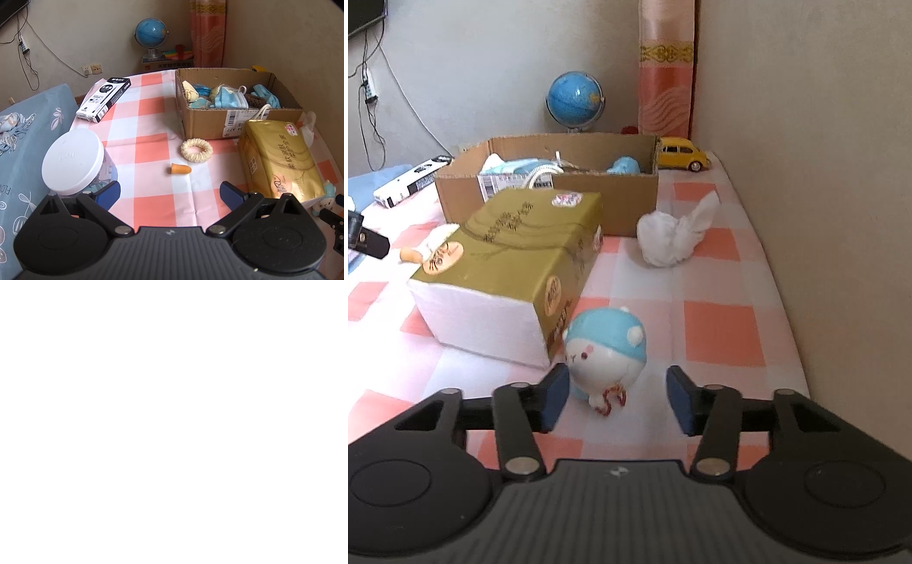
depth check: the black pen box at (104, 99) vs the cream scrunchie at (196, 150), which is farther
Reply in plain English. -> The black pen box is further.
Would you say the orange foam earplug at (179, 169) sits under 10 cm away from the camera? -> No
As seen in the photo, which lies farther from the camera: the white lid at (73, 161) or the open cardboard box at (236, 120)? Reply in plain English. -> That's the open cardboard box.
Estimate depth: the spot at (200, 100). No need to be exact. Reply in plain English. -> About 30 cm.
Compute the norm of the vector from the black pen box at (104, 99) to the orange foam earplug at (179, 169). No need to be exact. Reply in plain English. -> Close to 24 cm.
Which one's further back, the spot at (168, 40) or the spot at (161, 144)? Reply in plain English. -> Probably the spot at (168, 40).
